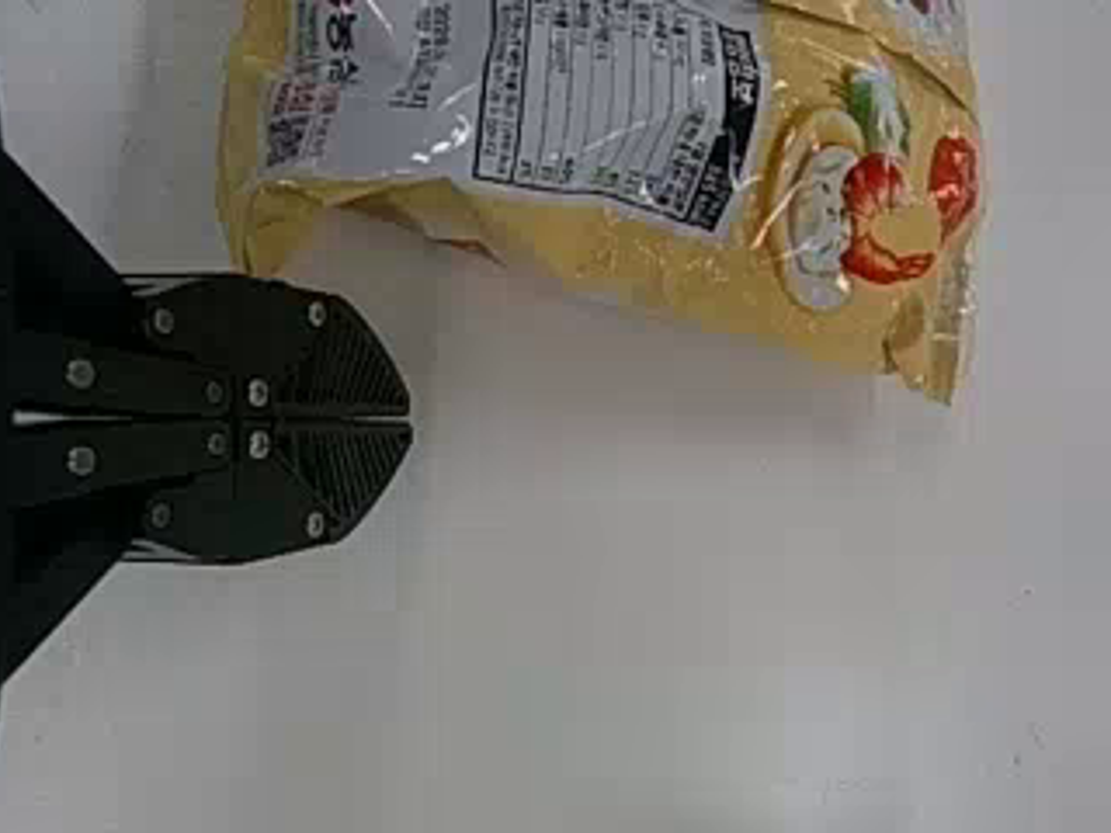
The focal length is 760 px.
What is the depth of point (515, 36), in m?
0.17
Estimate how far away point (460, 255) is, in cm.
22.0
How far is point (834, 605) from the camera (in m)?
0.26
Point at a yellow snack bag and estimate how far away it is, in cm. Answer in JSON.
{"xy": [706, 154], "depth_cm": 18.4}
